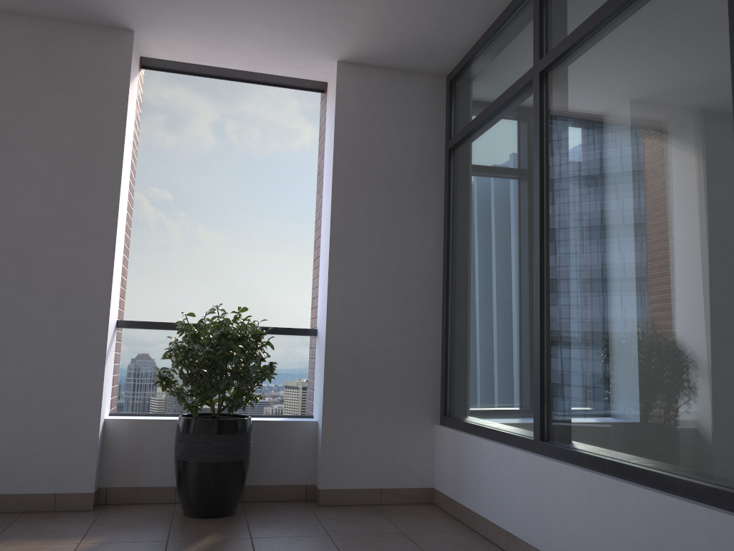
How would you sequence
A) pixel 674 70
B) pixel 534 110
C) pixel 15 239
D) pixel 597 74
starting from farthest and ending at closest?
pixel 15 239
pixel 534 110
pixel 597 74
pixel 674 70

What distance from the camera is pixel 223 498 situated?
3540 millimetres

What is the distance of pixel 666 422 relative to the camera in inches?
85.5

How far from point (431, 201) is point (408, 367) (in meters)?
1.13

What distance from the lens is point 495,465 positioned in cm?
327

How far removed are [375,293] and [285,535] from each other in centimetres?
159

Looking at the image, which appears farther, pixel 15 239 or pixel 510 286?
pixel 15 239

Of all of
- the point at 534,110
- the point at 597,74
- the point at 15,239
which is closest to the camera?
the point at 597,74

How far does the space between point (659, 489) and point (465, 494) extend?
1609 mm

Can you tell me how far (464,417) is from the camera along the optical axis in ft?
12.7

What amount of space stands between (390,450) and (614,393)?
6.31 feet

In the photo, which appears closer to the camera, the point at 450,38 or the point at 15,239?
the point at 15,239

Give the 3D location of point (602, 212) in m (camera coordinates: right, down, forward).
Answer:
(0.97, -0.26, 2.62)

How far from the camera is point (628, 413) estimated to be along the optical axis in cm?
237

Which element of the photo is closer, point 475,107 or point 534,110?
point 534,110

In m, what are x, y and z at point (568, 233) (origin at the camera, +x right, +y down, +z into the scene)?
(0.91, -0.19, 2.85)

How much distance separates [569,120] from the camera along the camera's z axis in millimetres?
2908

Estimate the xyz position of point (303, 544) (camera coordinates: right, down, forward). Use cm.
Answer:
(-31, 131, 310)

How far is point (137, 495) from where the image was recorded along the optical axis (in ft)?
12.5

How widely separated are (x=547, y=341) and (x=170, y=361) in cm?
244

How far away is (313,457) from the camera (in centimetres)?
410

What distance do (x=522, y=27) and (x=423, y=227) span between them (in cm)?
142

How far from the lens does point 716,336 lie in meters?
1.98
